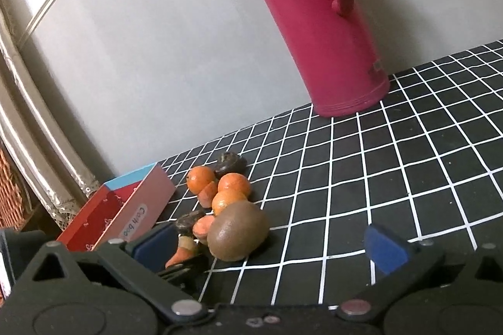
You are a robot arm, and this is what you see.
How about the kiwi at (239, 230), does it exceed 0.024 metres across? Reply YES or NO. YES.
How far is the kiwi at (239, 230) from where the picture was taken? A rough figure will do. 0.24 metres.
